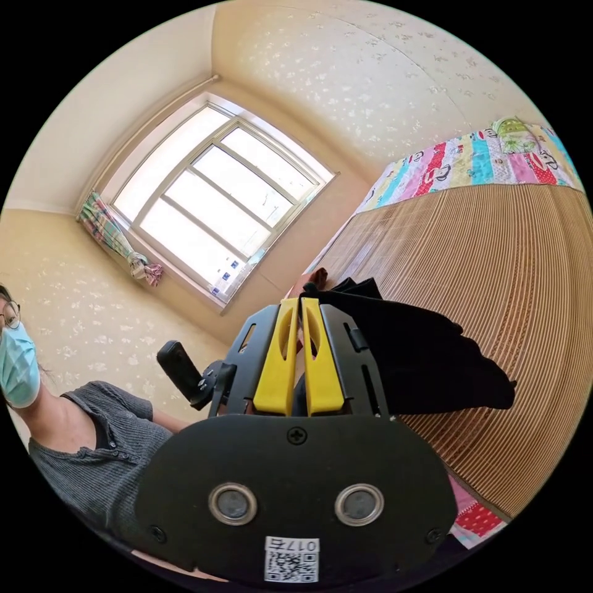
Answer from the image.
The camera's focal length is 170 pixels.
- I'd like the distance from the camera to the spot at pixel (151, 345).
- Approximately 0.86 m.
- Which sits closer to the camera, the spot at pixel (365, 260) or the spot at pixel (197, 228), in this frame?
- The spot at pixel (365, 260), it seems.
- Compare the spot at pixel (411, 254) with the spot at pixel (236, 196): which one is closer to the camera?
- The spot at pixel (411, 254) is closer to the camera.
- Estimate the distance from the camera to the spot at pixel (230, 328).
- Roughly 1.61 m from the viewpoint.
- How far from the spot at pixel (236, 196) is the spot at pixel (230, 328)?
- The distance is about 1.33 m.
